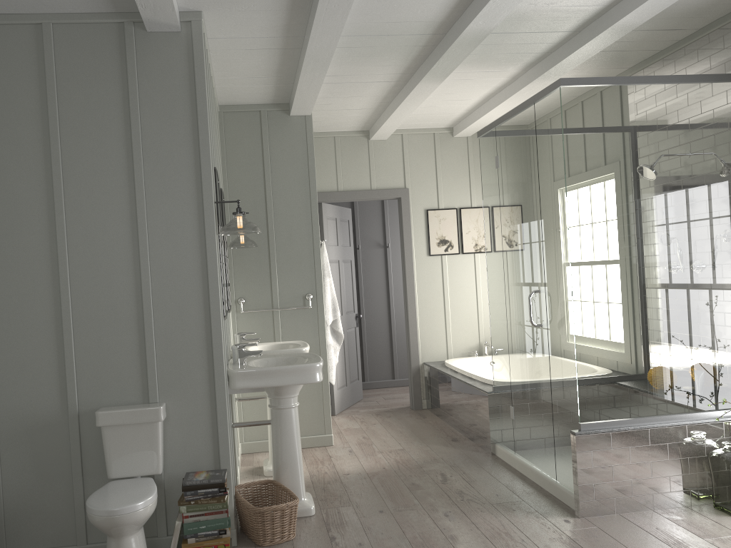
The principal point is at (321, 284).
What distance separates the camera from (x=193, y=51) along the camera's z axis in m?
3.25

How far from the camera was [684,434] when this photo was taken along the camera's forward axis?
11.3 feet

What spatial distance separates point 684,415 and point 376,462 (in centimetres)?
204

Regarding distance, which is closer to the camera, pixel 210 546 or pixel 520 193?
pixel 210 546

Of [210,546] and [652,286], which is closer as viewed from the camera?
[210,546]

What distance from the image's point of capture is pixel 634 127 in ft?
11.3

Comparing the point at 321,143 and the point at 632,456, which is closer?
the point at 632,456

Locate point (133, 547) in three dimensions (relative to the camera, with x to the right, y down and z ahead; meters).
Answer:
(-0.84, 1.19, 2.84)

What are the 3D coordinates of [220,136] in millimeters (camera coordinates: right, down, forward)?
(-802, -1170, 5010)

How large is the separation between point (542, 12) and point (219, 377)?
2.69 m

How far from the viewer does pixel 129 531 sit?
9.16 ft

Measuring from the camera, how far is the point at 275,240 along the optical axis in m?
5.08

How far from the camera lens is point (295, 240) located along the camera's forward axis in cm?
509

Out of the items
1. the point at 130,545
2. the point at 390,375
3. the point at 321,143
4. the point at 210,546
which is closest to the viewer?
the point at 130,545

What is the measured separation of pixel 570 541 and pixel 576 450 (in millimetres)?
484

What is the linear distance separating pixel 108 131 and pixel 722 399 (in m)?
3.62

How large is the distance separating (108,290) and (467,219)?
13.3 feet

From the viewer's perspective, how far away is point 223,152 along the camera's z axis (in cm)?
501

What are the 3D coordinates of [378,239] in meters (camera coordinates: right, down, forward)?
(0.69, -0.53, 7.54)

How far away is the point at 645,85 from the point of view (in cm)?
345

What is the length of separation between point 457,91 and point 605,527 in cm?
333

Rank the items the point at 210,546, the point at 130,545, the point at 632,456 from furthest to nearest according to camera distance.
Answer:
the point at 632,456 → the point at 210,546 → the point at 130,545

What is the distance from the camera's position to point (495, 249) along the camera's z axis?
4.41 meters
